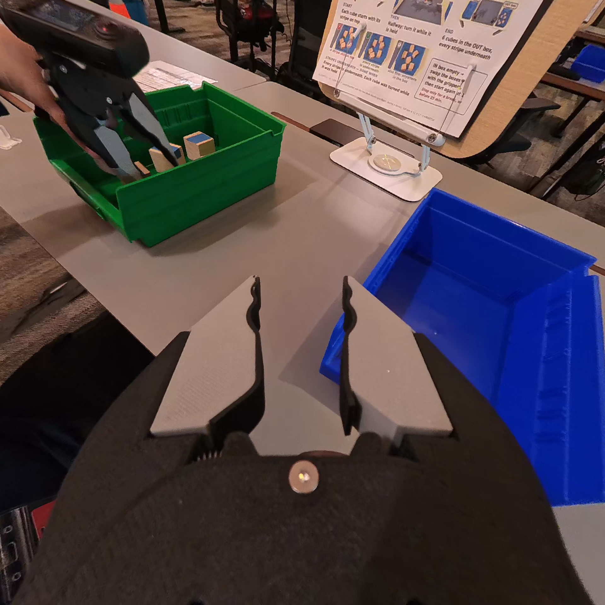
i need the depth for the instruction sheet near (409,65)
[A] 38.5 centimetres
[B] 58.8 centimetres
[A]
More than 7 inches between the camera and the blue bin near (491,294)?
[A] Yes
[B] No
[A]
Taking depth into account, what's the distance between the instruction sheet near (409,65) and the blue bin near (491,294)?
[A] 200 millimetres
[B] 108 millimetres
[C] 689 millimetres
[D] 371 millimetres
[D]
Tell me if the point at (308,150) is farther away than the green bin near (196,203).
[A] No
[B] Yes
[B]
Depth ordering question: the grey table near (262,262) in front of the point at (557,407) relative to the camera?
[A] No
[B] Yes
[A]
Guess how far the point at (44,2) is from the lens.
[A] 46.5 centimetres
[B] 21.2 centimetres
[B]
